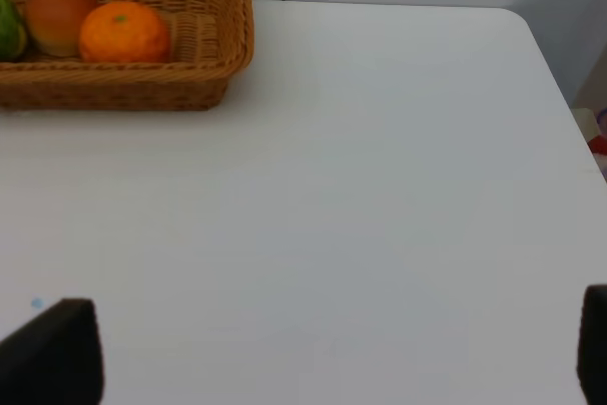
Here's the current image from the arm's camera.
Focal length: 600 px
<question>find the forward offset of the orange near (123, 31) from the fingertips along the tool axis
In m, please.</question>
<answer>0.407 metres.</answer>
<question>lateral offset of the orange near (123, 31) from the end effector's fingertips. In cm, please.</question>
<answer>16.4 centimetres to the left.</answer>
